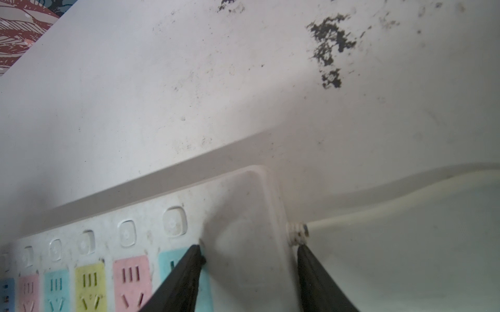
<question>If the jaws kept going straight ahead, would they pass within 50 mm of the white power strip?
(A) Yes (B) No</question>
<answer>(B)</answer>
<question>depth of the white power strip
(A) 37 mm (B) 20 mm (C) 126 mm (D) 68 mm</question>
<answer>(C)</answer>
